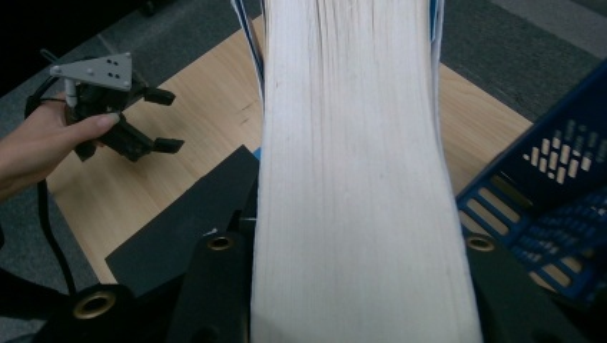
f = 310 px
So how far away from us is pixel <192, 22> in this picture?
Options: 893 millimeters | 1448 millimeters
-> 1448 millimeters
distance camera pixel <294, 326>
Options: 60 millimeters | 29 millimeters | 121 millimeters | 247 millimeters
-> 60 millimeters
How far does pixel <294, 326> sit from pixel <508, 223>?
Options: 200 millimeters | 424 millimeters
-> 424 millimeters
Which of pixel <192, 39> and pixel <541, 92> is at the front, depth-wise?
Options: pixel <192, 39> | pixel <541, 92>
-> pixel <541, 92>
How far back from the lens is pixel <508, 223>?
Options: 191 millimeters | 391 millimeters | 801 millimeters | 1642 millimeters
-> 391 millimeters
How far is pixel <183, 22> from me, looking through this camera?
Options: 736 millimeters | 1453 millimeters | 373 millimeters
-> 1453 millimeters
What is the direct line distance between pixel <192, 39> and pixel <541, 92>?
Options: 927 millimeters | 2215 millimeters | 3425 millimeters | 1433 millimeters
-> 1433 millimeters
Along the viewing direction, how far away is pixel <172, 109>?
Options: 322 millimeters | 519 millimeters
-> 519 millimeters
